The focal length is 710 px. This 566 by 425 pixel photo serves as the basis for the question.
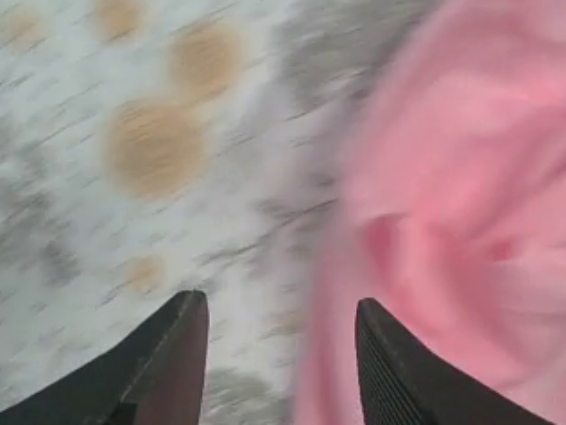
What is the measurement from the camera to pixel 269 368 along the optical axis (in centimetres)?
30.1

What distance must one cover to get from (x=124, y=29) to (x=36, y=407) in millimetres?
213

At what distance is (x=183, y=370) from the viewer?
0.12m

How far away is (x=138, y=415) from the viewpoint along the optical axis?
0.08 meters

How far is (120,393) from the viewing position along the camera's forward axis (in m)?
0.09

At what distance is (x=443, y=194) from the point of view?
0.31m

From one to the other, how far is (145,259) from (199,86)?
0.238ft

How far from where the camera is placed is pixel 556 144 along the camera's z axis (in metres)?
0.32

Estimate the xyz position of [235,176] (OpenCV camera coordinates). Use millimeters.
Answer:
(-19, -15, 289)

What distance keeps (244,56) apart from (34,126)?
0.284ft

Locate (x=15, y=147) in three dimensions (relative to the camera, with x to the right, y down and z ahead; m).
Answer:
(-0.103, -0.025, 0.269)

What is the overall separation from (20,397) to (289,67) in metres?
0.17

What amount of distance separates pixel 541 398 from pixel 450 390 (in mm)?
270

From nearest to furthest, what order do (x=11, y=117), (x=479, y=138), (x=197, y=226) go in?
(x=11, y=117)
(x=197, y=226)
(x=479, y=138)

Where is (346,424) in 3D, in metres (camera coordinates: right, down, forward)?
(0.028, 0.094, 0.311)

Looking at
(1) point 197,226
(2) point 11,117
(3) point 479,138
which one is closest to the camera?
(2) point 11,117

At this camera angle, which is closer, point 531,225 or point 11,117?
point 11,117

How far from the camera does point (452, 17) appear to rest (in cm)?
30.3

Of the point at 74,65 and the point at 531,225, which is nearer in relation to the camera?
the point at 74,65

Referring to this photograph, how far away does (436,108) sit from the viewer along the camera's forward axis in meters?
0.30

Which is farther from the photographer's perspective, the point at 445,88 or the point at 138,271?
the point at 445,88

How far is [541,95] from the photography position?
0.32 meters

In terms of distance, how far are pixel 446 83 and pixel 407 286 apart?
0.295 ft
